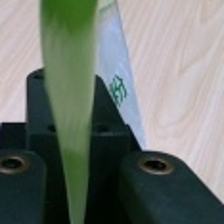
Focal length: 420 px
Query: Judging by depth only, is the spot at pixel (104, 215) nearer to the viewer than the spot at pixel (154, 134)?
Result: Yes.
Query: Judging by depth only, is the spot at pixel (182, 41) nearer to the viewer than the spot at pixel (14, 213)?
Result: No.
Query: Judging by depth only, is the spot at pixel (150, 1) nearer to the viewer than the spot at pixel (89, 192)?
Result: No.
Query: What's the depth to the spot at pixel (165, 159) in millimetres? Leave out the unit.
Result: 83
